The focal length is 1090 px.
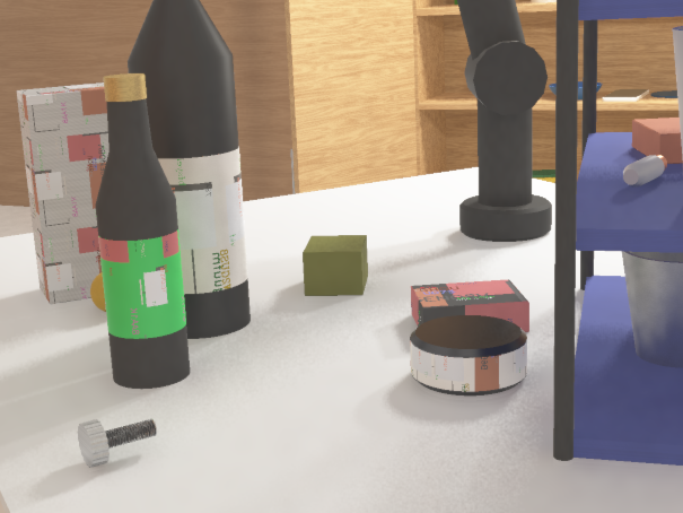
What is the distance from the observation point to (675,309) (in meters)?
0.762

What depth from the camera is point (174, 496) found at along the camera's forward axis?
0.643 m

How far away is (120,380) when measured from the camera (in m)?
0.820

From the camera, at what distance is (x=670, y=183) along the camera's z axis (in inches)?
29.52

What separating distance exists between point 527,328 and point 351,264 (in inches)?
7.47

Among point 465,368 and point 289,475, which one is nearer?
point 289,475

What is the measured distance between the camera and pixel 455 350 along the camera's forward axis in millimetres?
769

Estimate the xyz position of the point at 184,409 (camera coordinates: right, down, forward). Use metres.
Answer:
(-0.112, 0.109, 0.772)

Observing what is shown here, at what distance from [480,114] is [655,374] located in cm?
49.2

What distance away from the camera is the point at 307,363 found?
0.853 meters

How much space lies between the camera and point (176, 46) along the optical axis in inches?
34.03

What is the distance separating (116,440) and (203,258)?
246mm

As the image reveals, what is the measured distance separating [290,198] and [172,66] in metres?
0.618

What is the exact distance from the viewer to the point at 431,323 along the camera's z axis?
0.825 m

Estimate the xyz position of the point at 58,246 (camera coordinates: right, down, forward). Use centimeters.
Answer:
(-27.0, -0.9, 102.7)
